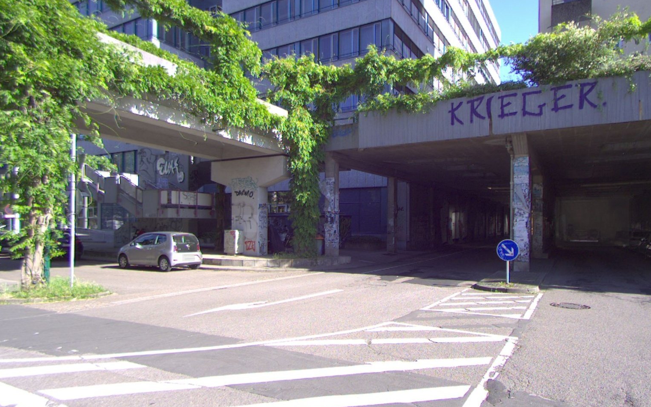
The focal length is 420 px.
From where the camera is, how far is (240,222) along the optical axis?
19.6m

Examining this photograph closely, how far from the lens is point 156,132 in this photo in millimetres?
17394

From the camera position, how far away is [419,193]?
3142 cm

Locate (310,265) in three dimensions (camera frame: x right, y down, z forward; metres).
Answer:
(-0.61, 2.55, 17.71)

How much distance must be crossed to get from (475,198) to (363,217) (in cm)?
2386

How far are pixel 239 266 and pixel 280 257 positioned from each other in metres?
1.74

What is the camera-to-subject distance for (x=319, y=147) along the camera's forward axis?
62.9 feet

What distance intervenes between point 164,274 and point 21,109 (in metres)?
6.91

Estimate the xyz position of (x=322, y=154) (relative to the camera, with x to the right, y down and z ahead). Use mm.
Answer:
(-153, -2093, 19120)

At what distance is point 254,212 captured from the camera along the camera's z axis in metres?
19.2

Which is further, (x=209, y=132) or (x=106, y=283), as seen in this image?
(x=209, y=132)

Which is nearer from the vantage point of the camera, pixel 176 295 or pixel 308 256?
pixel 176 295

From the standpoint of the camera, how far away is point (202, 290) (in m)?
11.1

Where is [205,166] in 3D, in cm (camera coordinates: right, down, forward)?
(-689, -204, 2458)

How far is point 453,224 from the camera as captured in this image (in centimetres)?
3979

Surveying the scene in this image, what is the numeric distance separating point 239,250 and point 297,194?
3927 millimetres

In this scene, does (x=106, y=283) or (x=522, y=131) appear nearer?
(x=106, y=283)

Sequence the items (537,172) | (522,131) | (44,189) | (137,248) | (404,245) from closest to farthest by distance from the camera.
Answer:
(44,189)
(522,131)
(137,248)
(537,172)
(404,245)

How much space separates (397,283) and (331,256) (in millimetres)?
6290

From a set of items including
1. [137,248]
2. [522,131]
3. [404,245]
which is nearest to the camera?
[522,131]

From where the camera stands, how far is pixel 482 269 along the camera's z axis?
16.7 meters

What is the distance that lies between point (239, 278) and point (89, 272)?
6098 mm

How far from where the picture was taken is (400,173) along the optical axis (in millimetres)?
27419
